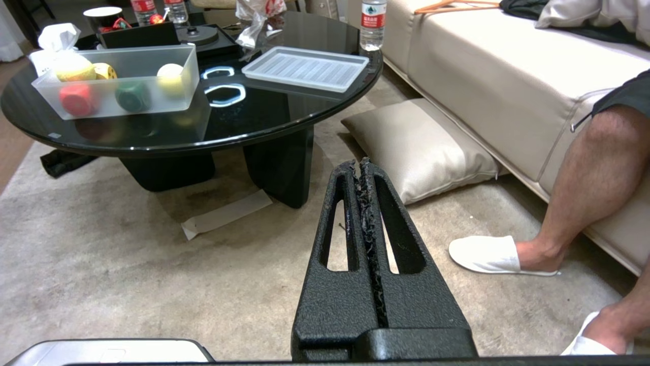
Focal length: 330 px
shallower of the point at column 150, row 196 and the point at column 218, row 294:
the point at column 218, row 294
the point at column 289, row 123 depth from viewpoint:
62.4 centimeters
the point at column 368, row 148 depth (from camera):
115.9 centimeters
the point at column 549, row 63 camera distance:
84.7 centimeters
the point at column 396, row 76 z distance from camera:
167.8 centimeters
the point at column 368, row 148–the point at column 549, row 63 distance:
56.1 centimeters
3D distance between the point at column 289, row 123 and the point at column 150, row 196:
69.8 centimeters
